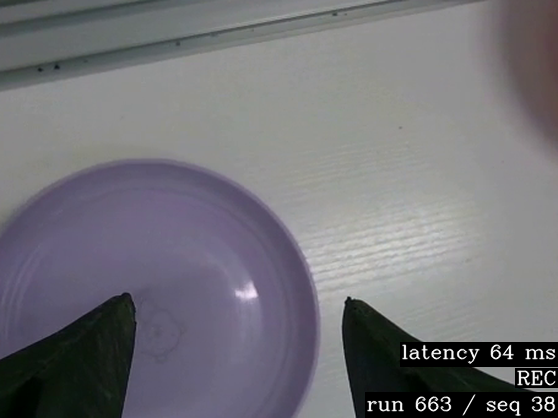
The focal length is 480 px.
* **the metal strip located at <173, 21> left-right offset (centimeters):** 4.9 to the left
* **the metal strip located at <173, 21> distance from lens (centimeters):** 30.7
